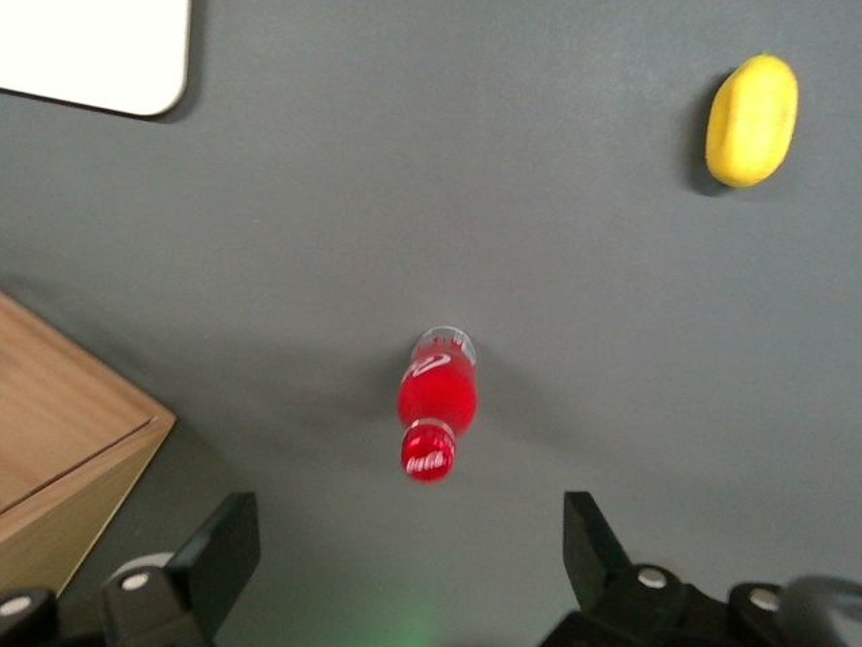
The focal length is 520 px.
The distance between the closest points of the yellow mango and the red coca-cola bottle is 213 mm.
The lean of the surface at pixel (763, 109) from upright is 79 degrees.
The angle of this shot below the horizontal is 76 degrees.
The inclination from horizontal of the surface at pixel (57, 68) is 1 degree.
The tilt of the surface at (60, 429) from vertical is 0 degrees.
